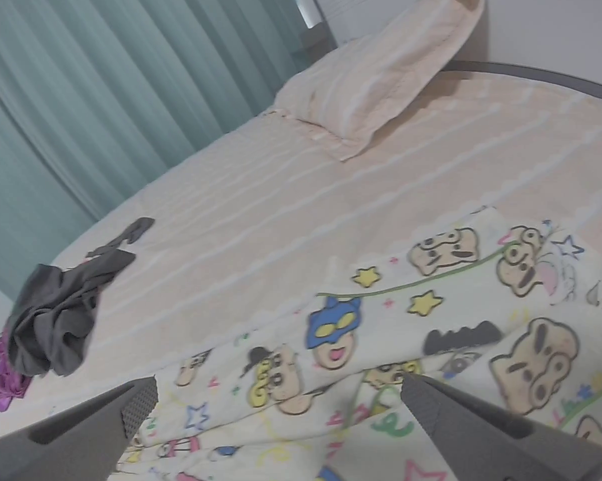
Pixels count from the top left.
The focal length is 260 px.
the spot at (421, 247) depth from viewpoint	20.5 cm
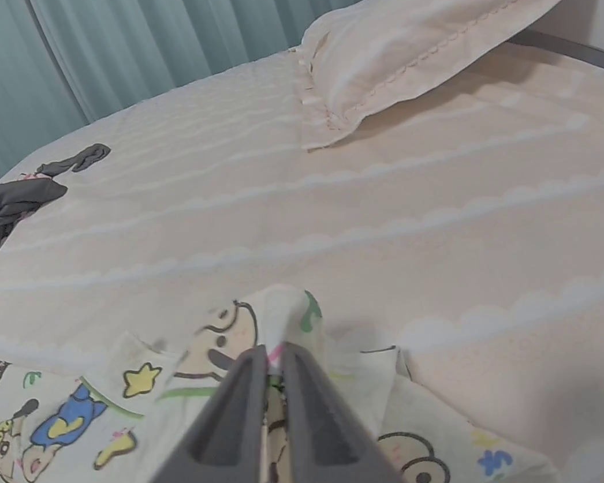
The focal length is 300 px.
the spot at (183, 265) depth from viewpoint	21.3 cm
